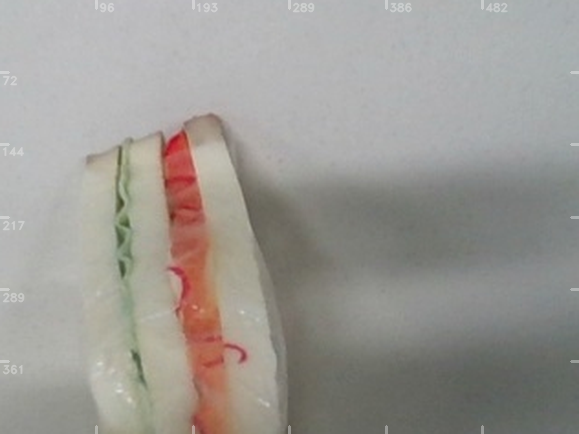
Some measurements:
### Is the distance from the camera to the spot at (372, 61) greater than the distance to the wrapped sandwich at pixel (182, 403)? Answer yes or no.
yes

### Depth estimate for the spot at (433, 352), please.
Estimated at 251 millimeters.

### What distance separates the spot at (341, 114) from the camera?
I'd estimate 233 millimeters.

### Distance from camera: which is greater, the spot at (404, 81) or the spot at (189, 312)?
My answer is the spot at (404, 81).

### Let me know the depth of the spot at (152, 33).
Depth: 224 millimeters.

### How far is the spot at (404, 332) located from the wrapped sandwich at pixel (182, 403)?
I'd say 105 millimeters.

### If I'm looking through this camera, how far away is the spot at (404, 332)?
Roughly 249 millimeters from the viewpoint.

